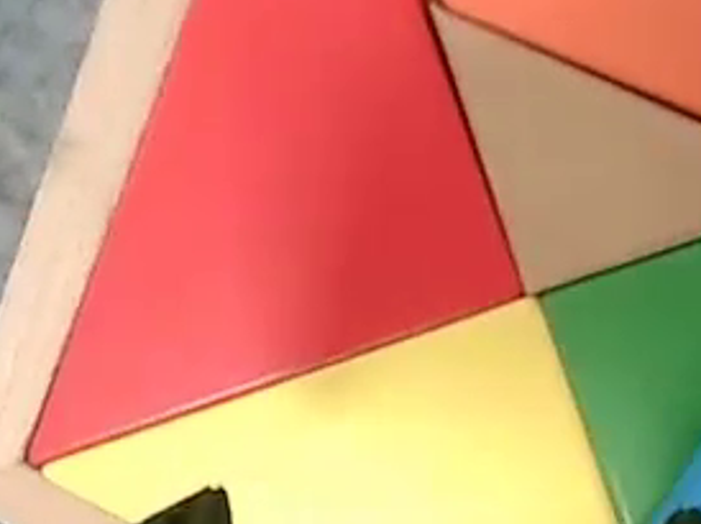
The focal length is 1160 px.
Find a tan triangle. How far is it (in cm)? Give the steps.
Pixel: (607, 180)
Endpoints: (549, 288), (636, 94)
Size in pixels = sqrt((636 - 549)**2 + (288 - 94)**2) = 213 px
True size ~ 2.5 cm
Depth = focal length * true size / size in pixels = 1160 * 2.5 / 213 = 13.6 cm
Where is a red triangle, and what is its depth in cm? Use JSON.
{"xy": [351, 264], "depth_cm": 15.5}
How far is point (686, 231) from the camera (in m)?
0.140
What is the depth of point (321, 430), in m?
0.162
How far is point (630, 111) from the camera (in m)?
0.139
